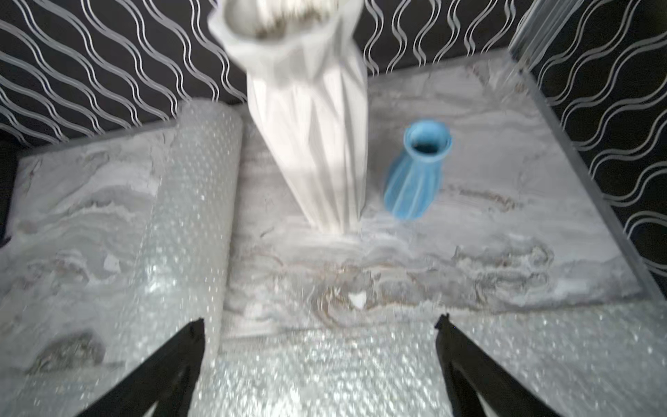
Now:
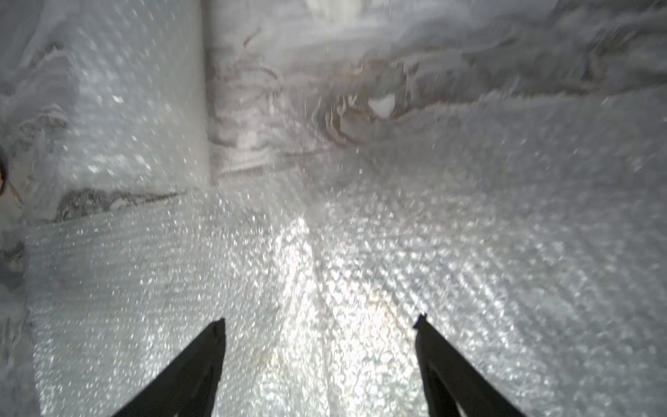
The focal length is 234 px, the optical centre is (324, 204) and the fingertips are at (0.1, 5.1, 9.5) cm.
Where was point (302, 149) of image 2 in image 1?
[298, 325]
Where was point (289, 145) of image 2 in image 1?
[288, 320]
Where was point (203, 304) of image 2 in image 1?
out of view
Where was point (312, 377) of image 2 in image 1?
out of view
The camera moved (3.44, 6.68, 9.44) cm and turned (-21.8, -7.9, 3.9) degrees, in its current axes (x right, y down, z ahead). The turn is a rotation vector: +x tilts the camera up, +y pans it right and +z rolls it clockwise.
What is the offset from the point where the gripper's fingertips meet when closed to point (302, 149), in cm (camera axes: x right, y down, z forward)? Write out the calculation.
Same point in image 1: (298, 325)
Lens distortion: small, but non-square pixels can throw off triangulation
Estimated depth ≈ 21.0 cm
Right of the camera ≈ -1.9 cm
Down from the camera ≈ -4.7 cm
Offset = (right, down, depth) - fingertips = (-1.9, -4.7, 21.0) - (0.1, 5.1, 9.5) = (-2.0, -9.8, 11.5) cm
If I closed now, would that point be between the fingertips? no
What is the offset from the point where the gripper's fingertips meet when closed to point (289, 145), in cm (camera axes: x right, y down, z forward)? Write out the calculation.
Same point in image 1: (288, 320)
Lens distortion: small, but non-square pixels can throw off triangulation
Estimated depth ≈ 21.3 cm
Right of the camera ≈ -3.1 cm
Down from the camera ≈ -5.0 cm
Offset = (right, down, depth) - fingertips = (-3.1, -5.0, 21.3) - (0.1, 5.1, 9.5) = (-3.2, -10.1, 11.8) cm
If I closed now, would that point be between the fingertips? no
